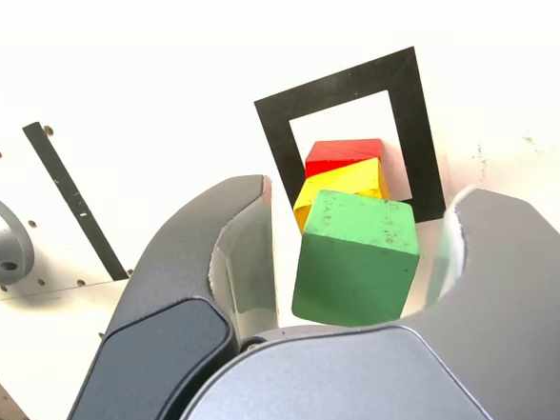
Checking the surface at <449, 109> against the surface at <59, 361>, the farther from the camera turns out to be the surface at <59, 361>.
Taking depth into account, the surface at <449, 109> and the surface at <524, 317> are seven inches apart.
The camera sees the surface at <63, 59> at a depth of ten inches.
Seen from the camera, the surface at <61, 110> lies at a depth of eleven inches.
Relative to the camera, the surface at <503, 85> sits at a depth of eight inches.
